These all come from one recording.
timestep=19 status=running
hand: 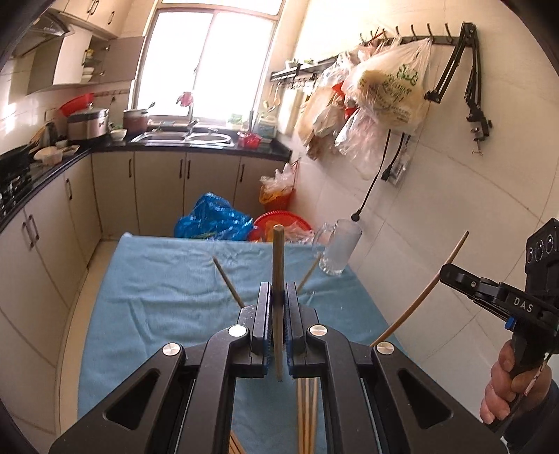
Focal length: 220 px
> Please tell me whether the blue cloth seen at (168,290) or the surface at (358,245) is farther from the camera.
The surface at (358,245) is farther.
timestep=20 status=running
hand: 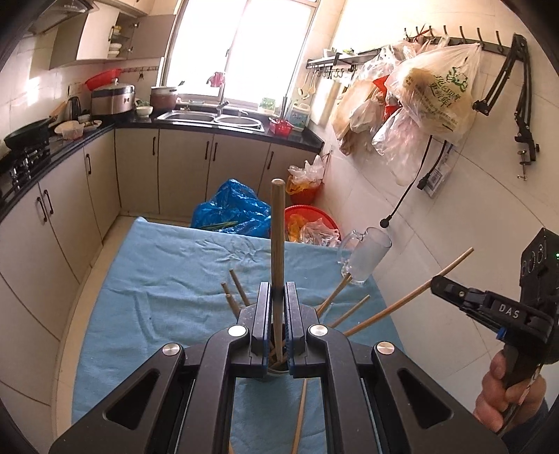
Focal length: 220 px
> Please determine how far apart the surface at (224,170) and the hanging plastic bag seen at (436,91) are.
I'd say 1.278 m.
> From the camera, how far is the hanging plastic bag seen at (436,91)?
That's 0.320 m.
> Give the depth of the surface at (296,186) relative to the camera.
The surface at (296,186) sits about 1.237 m away.
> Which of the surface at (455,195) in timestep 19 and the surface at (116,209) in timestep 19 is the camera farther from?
The farther one is the surface at (116,209) in timestep 19.
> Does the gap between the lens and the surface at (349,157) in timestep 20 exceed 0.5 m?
Yes.
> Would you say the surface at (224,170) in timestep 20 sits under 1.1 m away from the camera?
No.
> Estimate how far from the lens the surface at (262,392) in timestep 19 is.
The surface at (262,392) in timestep 19 sits about 0.297 m away.
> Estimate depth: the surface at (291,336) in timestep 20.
It's about 0.077 m away.
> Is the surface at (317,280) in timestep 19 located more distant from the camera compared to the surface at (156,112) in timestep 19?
No.
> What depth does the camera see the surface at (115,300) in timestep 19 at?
About 0.347 m from the camera.
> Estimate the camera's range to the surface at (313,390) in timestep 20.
About 0.314 m from the camera.
